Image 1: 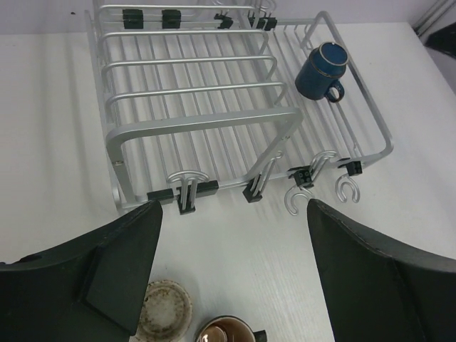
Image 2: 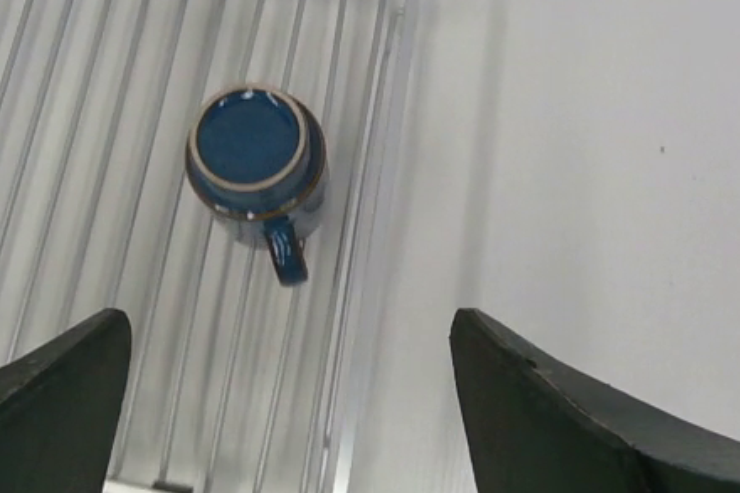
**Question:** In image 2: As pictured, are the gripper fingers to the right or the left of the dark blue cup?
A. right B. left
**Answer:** A

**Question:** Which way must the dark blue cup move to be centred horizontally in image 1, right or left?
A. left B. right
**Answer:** A

